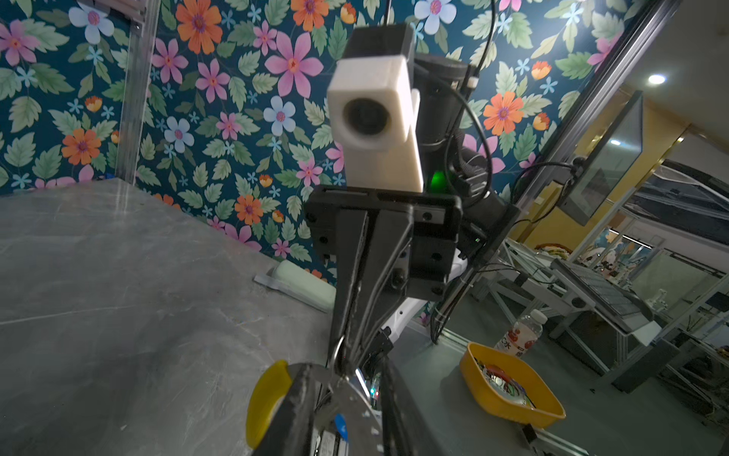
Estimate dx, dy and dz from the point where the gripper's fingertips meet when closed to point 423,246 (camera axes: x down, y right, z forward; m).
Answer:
(-0.041, 0.049, 0.075)

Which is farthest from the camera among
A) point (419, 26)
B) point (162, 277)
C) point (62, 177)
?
point (62, 177)

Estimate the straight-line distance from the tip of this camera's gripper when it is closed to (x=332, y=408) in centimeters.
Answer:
7.0

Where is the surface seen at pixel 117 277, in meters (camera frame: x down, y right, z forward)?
(0.080, -0.427, 0.467)

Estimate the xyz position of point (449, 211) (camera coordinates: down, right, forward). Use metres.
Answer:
(-0.011, 0.062, 0.159)

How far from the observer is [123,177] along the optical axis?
0.744 m

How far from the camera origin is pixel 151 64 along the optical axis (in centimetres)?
66.2

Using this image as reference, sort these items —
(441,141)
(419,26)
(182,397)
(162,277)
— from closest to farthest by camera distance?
(441,141)
(182,397)
(162,277)
(419,26)

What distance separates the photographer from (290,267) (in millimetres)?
655

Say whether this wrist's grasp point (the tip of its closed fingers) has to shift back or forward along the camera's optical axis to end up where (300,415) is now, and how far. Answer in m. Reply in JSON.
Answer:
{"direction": "back", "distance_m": 0.026}

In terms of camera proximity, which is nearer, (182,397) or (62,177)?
(182,397)

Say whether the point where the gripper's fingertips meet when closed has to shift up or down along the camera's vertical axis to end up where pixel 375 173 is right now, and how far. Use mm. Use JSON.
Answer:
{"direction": "up", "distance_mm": 85}

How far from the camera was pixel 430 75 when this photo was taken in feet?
0.590

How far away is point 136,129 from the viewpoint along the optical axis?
707mm

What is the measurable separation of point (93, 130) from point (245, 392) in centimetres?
70.5

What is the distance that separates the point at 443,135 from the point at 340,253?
0.133 m

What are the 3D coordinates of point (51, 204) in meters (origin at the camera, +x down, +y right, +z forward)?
(-0.053, -0.629, 0.535)

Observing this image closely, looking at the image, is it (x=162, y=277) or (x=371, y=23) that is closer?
(x=162, y=277)

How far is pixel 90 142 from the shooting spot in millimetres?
637

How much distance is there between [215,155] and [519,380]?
3.438ft

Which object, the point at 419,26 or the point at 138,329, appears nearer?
the point at 138,329

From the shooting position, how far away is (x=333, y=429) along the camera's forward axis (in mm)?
201

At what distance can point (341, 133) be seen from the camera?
12.1 centimetres

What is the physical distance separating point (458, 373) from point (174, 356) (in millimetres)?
646

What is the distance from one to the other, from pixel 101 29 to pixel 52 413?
0.699 metres

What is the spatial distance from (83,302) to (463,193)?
0.578 meters

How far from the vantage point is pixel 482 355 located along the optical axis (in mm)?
717
